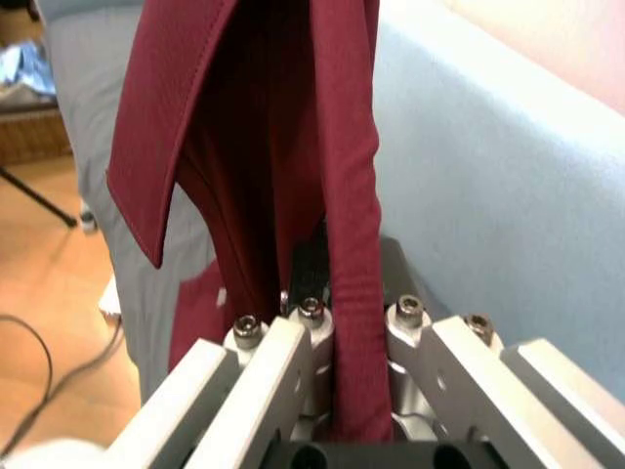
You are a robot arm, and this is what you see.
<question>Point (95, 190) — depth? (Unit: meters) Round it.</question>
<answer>It's roughly 0.79m from the lens.</answer>
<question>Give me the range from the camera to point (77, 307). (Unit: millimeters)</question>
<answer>Roughly 1101mm.</answer>
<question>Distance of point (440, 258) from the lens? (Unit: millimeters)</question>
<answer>Roughly 699mm from the viewpoint.</answer>
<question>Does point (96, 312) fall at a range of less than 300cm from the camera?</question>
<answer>Yep.</answer>
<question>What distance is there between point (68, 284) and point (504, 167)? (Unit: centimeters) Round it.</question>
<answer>That's roughly 136cm.</answer>
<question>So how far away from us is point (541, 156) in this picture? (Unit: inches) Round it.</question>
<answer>I'd say 20in.</answer>
